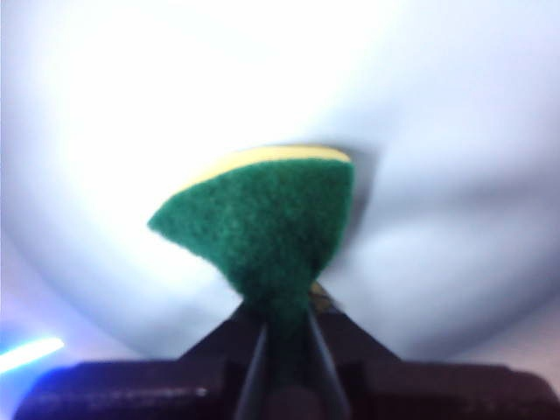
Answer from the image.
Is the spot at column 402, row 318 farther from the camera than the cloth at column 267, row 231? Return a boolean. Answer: True
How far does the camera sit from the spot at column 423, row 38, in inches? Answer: 5.3 inches
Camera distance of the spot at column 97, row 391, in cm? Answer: 5.3 centimeters
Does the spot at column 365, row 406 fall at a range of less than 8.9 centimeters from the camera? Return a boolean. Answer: True
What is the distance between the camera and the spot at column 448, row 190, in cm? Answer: 15.3 centimeters
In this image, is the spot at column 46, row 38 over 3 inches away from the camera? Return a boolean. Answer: True
